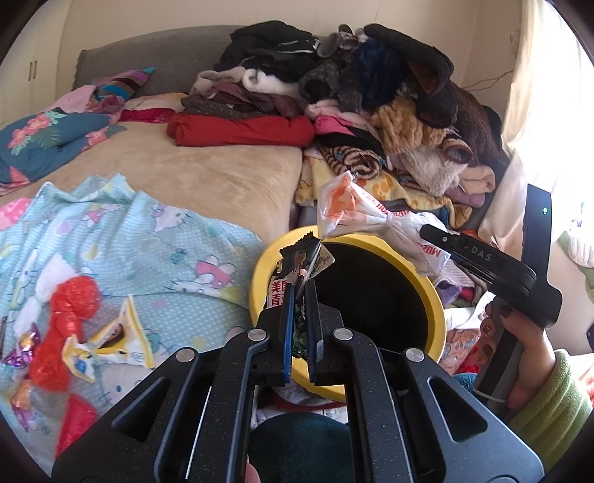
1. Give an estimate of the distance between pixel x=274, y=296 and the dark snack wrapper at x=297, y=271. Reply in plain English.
The segment joining pixel x=274, y=296 and the dark snack wrapper at x=297, y=271 has a length of 21 mm.
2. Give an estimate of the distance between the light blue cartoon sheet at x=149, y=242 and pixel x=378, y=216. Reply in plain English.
The segment joining the light blue cartoon sheet at x=149, y=242 and pixel x=378, y=216 has a length of 306 mm.
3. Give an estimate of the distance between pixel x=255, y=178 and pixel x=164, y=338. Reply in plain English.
The segment joining pixel x=255, y=178 and pixel x=164, y=338 has a length of 412 mm.
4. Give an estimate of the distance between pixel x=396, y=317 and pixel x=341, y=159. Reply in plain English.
The segment joining pixel x=396, y=317 and pixel x=341, y=159 has a length of 579 mm.
